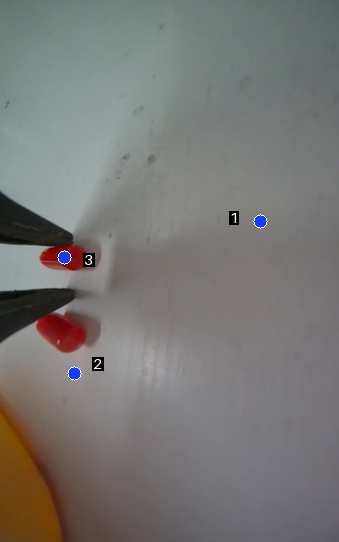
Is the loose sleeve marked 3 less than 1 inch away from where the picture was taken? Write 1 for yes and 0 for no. 0
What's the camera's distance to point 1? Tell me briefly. It's 2.1 inches away.
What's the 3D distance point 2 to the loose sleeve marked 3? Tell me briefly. Roughly 2.1 inches in a straight line.
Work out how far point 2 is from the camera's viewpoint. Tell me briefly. That's 3.4 inches.
